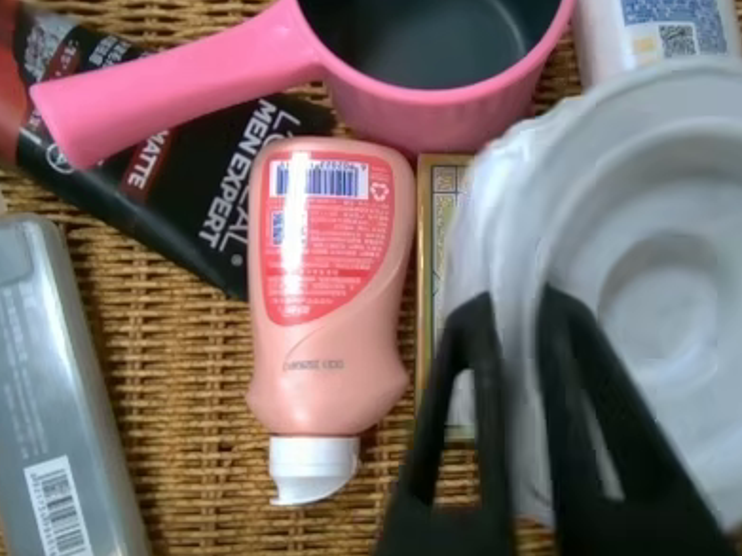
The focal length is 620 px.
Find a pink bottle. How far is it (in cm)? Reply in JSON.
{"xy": [333, 185], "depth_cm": 19.1}
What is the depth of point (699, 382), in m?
0.144
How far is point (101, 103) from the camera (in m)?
0.157
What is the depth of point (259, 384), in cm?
18.8
